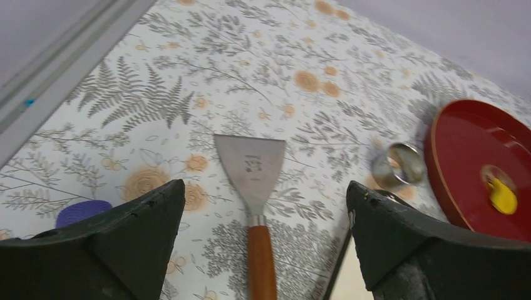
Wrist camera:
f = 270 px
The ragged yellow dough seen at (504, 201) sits forty-four centimetres from the gripper's fingertips.
